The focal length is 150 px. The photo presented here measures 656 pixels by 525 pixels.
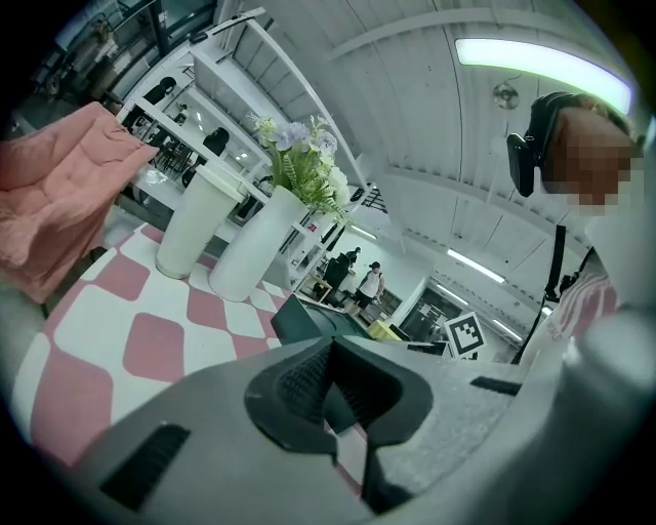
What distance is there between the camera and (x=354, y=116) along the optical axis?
1.669 metres

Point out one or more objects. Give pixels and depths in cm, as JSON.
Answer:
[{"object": "white cup", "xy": [198, 221], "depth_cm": 19.0}]

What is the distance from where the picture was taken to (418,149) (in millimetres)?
1726

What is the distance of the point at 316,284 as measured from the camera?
8.553 feet

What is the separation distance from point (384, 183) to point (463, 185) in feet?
4.488

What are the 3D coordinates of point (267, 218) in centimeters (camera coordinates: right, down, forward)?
(-11.3, -7.6, 26.9)

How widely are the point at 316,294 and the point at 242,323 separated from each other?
2.105 meters

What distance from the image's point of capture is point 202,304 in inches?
8.24

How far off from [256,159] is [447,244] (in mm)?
6760

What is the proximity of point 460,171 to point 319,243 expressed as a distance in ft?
6.923

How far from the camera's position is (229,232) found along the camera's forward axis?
115.0 cm

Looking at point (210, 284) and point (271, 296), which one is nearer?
point (210, 284)

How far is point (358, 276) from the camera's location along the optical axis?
4951 mm

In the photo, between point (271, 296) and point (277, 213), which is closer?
point (277, 213)

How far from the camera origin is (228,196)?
0.199 metres

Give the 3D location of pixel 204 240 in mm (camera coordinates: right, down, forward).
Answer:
(-204, -33, 215)

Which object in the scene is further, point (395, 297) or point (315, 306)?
point (395, 297)

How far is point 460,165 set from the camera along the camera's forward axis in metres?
1.446
